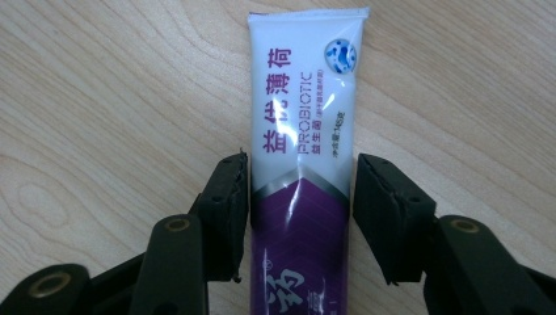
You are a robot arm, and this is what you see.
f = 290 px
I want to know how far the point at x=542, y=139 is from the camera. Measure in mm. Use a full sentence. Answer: The point at x=542, y=139 lies at roughly 112 mm from the camera.
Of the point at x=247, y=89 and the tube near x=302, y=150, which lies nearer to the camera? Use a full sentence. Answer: Between the point at x=247, y=89 and the tube near x=302, y=150, the lens is nearest to the tube near x=302, y=150.
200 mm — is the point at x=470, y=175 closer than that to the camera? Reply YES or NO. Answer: YES.
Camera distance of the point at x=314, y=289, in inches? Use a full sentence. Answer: The point at x=314, y=289 is at a depth of 3.3 in.
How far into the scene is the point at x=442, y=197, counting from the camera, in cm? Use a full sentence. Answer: The camera sees the point at x=442, y=197 at a depth of 11.2 cm.
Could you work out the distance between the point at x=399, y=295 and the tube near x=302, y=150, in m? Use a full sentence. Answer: The point at x=399, y=295 and the tube near x=302, y=150 sit about 0.071 m from each other.
